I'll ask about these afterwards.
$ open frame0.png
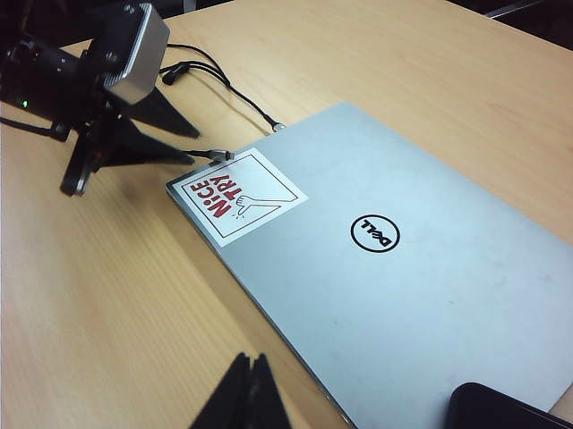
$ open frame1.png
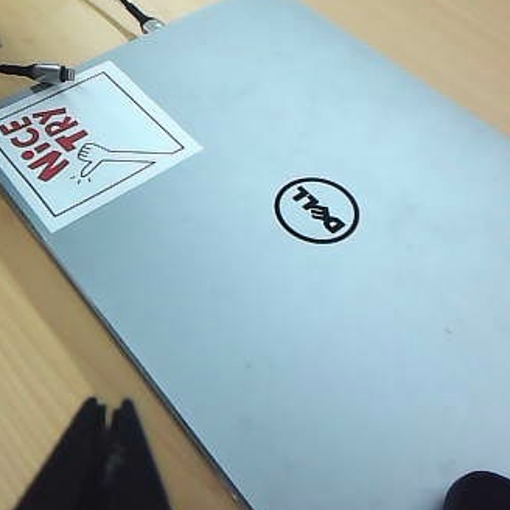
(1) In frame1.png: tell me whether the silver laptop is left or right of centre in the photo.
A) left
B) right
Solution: B
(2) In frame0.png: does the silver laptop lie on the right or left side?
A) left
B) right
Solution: B
